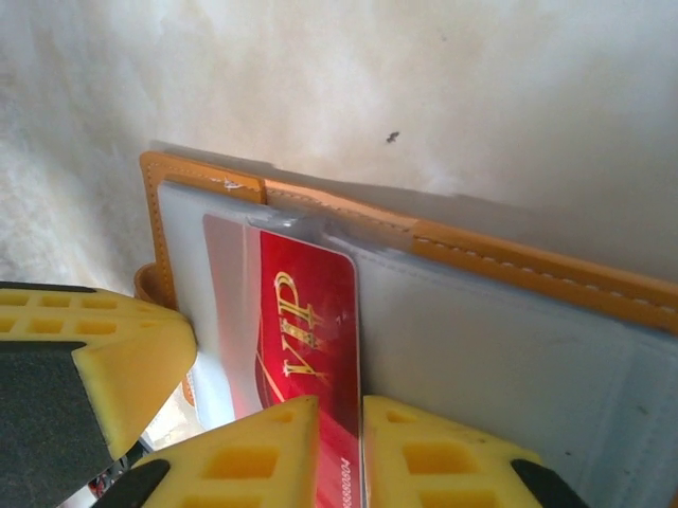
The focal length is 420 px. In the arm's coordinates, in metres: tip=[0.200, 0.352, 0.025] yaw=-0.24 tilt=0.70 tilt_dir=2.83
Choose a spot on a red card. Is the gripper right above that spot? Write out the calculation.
Red card: at (307, 318)
Where the gripper would land: (345, 412)
Offset right in the picture ~ -0.011 m
Offset up in the picture ~ 0.021 m
Picture right, in the arm's axes = (cos(yaw), sin(yaw)) = (cos(-0.24), sin(-0.24)) = (0.971, -0.238)
Picture up, in the arm's axes = (-sin(yaw), cos(yaw)) = (0.238, 0.971)
Move = offset right * picture right + offset up * picture up = -0.011 * (0.971, -0.238) + 0.021 * (0.238, 0.971) = (-0.006, 0.023) m
Goal = tip + move = (0.200, 0.352) + (-0.006, 0.023) = (0.194, 0.375) m
Length of the move = sqrt((-0.006)**2 + 0.023**2) = 0.024 m
Lined up (within 0.02 m)? 0.024 >= 0.02, so no
